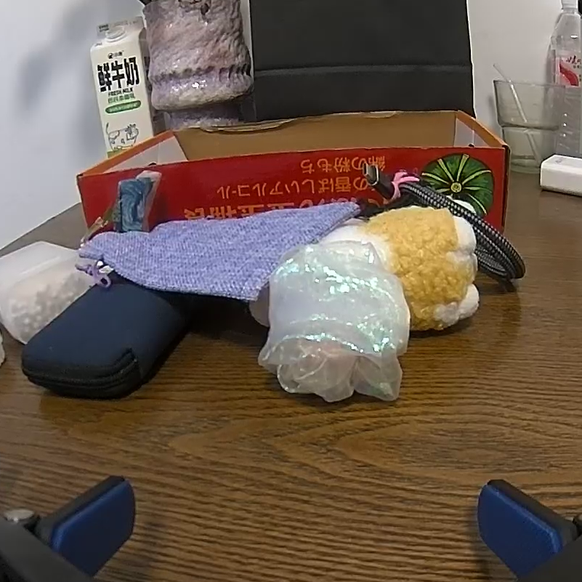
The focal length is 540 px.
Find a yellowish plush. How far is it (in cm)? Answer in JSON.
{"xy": [426, 246], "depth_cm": 24.0}
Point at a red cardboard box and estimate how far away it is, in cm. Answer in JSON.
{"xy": [309, 160], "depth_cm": 36.0}
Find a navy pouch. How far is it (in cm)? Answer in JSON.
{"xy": [115, 334], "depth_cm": 24.7}
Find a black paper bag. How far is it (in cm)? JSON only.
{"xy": [357, 6], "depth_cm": 51.8}
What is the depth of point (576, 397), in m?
0.214
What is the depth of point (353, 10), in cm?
52.1
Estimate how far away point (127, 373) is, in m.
0.239
